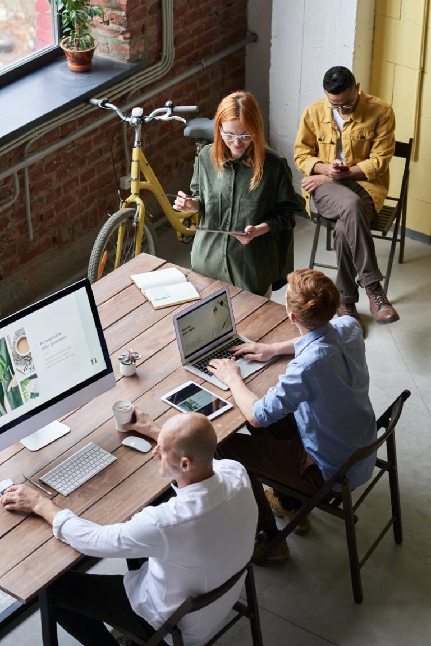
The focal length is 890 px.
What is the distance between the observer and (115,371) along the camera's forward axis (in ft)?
11.9

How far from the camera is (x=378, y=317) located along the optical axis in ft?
17.3

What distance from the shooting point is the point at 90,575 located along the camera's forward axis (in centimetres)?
309

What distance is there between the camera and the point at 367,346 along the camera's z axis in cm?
518

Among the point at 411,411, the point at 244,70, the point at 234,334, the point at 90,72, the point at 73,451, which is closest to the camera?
the point at 73,451

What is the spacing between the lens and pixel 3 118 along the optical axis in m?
5.01

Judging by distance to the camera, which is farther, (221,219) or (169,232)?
(169,232)

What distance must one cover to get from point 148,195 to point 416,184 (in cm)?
183

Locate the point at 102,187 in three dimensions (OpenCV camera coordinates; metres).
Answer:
(-0.74, -0.88, 5.80)

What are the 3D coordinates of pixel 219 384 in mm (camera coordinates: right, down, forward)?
(15, 244, 3562)

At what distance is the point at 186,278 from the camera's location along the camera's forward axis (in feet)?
13.8

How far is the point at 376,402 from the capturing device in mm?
4723

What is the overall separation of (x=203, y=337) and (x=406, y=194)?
2436 millimetres

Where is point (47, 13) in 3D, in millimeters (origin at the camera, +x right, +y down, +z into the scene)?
(-1016, -1869, 5391)

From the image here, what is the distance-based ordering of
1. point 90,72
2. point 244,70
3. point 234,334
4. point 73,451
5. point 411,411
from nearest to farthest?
point 73,451, point 234,334, point 411,411, point 90,72, point 244,70

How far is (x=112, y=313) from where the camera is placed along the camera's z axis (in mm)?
3963

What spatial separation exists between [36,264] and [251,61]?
2347 mm

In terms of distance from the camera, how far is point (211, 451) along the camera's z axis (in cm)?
267

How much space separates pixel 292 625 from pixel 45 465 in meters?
1.22

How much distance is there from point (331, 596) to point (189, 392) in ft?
3.44

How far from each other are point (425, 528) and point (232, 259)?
1.53 metres

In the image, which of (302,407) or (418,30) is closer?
(302,407)
